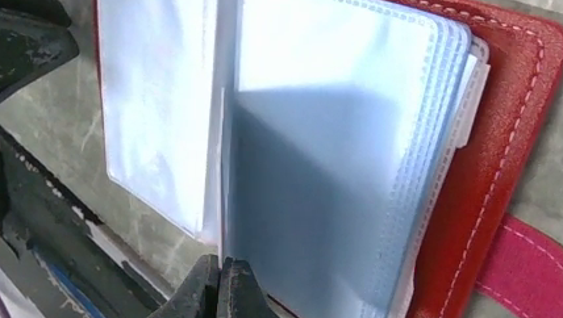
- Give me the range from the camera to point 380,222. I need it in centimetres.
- ~13.9 cm
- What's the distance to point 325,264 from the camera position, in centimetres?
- ~15.7 cm
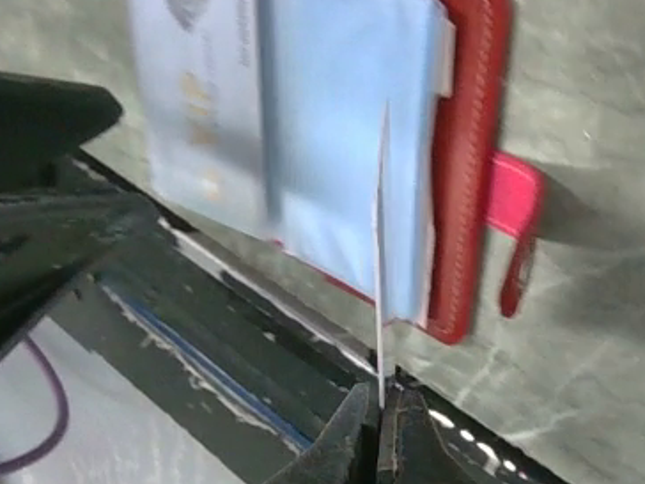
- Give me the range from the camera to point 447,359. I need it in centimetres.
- ~24.3 cm
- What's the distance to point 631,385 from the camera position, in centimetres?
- ~19.3 cm
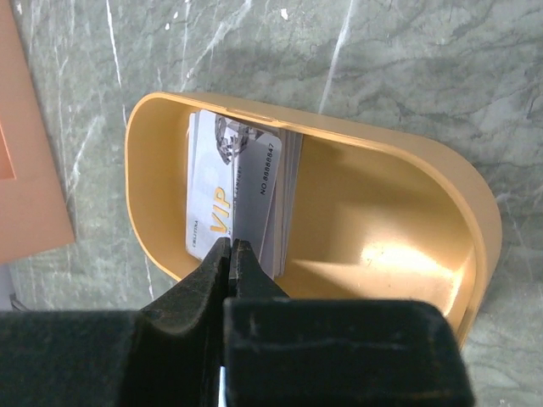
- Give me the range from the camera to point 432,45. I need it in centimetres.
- ~14.1 cm
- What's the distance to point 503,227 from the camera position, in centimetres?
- ~14.0 cm
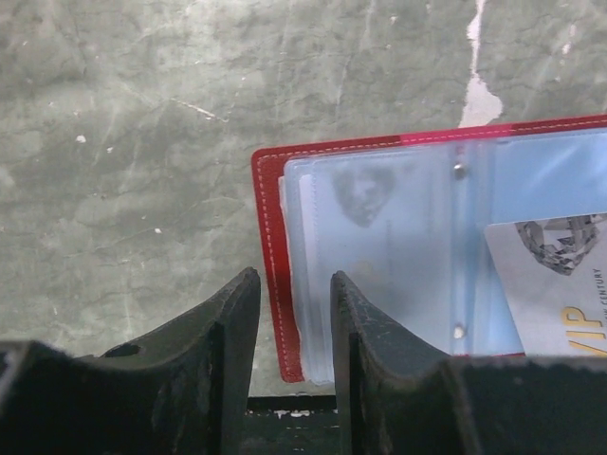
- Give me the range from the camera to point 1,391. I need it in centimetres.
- ~3.2 cm
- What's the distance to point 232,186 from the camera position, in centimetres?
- ~16.4 cm
